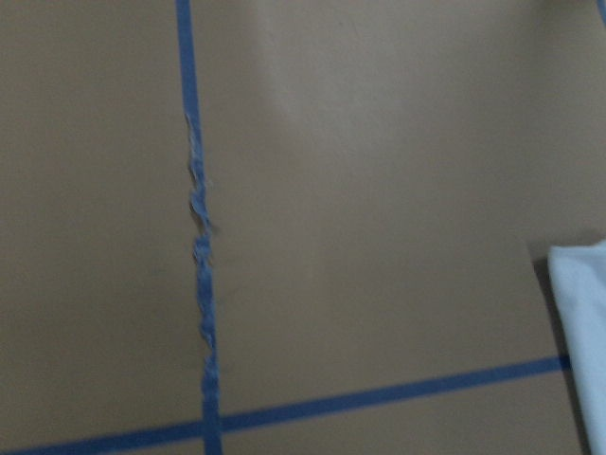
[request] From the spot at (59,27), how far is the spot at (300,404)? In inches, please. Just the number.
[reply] 11.6
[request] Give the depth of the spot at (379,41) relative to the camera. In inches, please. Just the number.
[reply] 14.0
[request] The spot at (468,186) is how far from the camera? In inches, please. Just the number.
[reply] 13.0
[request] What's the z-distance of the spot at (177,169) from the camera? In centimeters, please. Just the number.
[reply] 28.5
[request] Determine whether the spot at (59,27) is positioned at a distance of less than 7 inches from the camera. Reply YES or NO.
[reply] NO
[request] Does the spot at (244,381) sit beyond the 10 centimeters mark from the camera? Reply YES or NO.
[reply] YES
